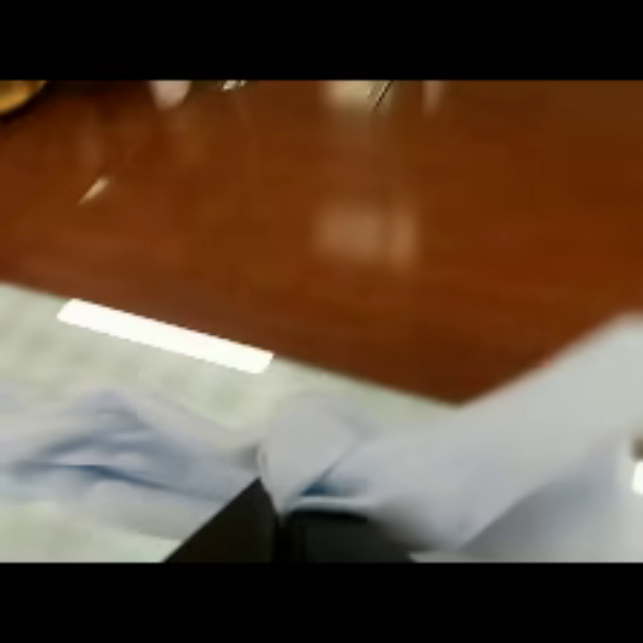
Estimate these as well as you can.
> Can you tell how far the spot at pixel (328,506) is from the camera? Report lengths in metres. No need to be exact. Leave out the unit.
0.16
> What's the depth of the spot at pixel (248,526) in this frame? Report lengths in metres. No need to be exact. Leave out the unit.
0.15
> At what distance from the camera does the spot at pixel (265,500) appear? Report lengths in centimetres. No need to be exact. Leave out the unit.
16
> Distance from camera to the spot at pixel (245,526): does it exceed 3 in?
Yes
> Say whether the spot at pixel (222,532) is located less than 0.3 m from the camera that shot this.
Yes
